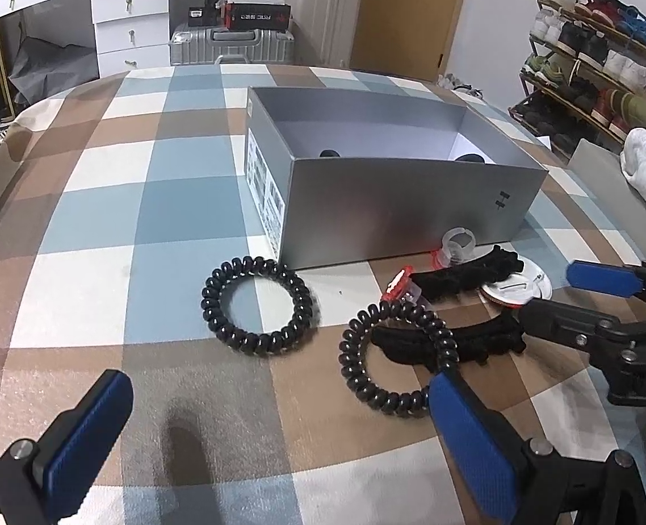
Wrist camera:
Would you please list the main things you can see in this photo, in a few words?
Open box, black coiled rings, checked tablecloth, shoes on a rack, white drawers, silver case, door, gripper fingers
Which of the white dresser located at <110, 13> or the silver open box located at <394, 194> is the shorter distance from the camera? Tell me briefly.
The silver open box sits closer.
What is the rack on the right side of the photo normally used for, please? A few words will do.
Storing shoes
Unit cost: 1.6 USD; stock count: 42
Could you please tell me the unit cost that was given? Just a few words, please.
1.6 USD
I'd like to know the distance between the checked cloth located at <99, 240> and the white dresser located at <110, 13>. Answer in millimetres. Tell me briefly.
It's about 1483 millimeters.
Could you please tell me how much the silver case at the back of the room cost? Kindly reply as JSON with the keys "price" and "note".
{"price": null, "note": "The price can't be told from the photo."}
